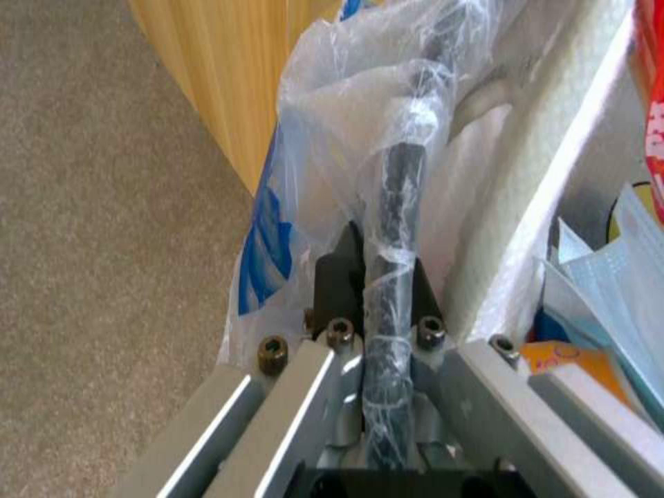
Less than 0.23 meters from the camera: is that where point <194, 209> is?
No.
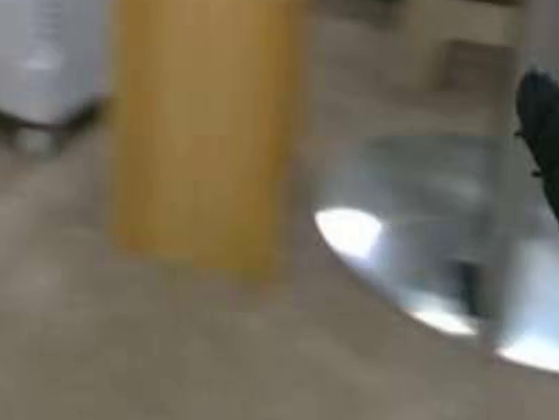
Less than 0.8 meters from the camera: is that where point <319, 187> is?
No.
